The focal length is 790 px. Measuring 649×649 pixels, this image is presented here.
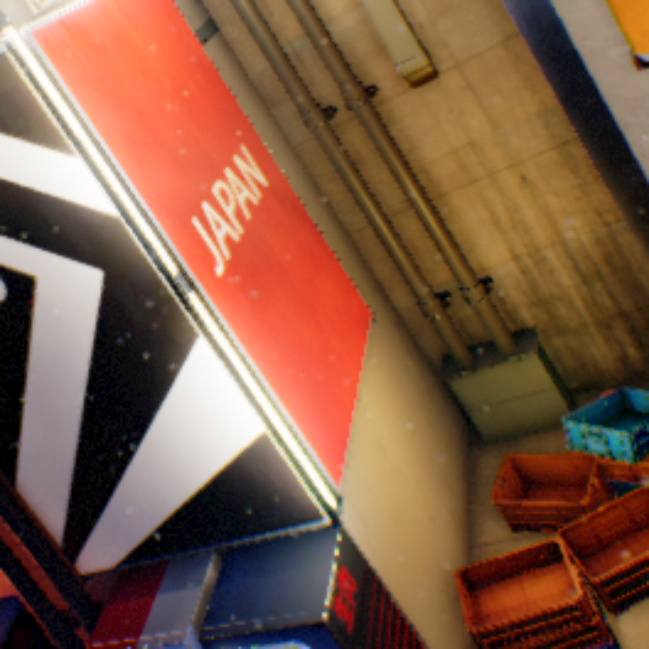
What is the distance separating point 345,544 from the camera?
677cm

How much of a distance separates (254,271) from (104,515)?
8.26 feet

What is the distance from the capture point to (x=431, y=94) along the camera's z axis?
27.3 feet

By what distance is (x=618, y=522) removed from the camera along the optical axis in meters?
8.27

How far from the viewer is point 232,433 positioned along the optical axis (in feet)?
20.5

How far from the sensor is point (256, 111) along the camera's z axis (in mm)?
8273

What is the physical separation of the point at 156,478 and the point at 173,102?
10.4 ft

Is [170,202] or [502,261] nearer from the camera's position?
[170,202]

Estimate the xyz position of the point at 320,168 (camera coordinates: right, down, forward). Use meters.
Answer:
(-0.08, -1.79, 8.95)

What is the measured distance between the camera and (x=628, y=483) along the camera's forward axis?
8.45 meters

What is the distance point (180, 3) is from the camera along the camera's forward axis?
295 inches

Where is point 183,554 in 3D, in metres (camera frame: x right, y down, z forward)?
(-1.28, 1.92, 7.12)

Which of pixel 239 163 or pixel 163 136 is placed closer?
pixel 163 136

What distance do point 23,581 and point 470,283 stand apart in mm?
5470

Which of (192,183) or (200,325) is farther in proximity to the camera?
(192,183)

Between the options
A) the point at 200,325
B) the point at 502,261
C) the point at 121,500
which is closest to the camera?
the point at 200,325

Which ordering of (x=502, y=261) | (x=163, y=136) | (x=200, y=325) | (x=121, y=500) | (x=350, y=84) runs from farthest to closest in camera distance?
(x=502, y=261) → (x=350, y=84) → (x=121, y=500) → (x=163, y=136) → (x=200, y=325)

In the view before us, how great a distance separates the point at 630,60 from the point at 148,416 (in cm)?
416

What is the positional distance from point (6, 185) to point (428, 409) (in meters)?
5.73

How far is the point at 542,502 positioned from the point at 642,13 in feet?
18.5

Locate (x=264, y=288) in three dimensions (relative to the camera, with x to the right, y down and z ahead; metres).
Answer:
(-0.55, -0.33, 6.84)

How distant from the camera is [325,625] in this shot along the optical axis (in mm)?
6122

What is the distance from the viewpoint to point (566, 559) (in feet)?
24.2
